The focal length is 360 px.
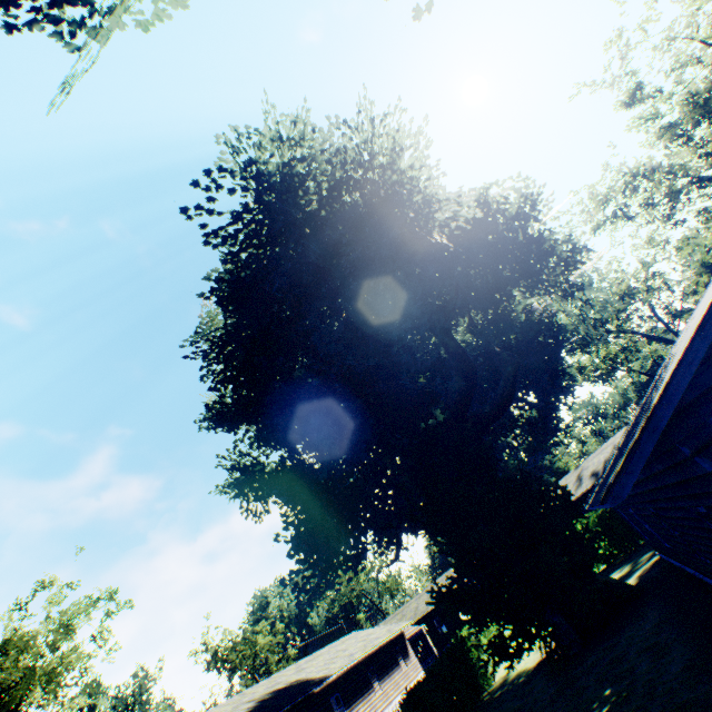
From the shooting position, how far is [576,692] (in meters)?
11.1

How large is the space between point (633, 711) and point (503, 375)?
48.8 ft

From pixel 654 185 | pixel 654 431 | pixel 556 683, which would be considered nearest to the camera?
pixel 654 431

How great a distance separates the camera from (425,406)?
20.1 m

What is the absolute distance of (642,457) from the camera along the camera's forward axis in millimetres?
4609

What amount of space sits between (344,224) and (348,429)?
1350 cm

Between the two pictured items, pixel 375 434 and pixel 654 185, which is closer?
pixel 375 434

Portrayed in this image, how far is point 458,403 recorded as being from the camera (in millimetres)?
19094

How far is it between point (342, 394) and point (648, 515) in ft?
46.8

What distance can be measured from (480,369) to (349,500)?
12.2 meters

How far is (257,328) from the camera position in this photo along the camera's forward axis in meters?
22.9

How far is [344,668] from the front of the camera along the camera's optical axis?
2384 centimetres

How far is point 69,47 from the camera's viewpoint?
6.50 metres

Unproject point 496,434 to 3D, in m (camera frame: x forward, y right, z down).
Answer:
(26.19, 10.35, 5.77)

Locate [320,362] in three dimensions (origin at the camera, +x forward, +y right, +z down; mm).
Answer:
(19625, -1932, 337)

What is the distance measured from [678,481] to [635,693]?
7.00m

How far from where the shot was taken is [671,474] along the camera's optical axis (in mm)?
6102

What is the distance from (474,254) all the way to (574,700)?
1681 centimetres

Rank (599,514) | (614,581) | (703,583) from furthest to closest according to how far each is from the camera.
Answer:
(599,514)
(614,581)
(703,583)

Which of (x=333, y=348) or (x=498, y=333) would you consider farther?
(x=498, y=333)

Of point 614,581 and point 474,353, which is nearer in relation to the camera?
point 614,581

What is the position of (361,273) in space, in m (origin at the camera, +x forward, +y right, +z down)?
(14.80, 0.21, -3.45)

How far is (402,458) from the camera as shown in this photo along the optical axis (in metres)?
20.7
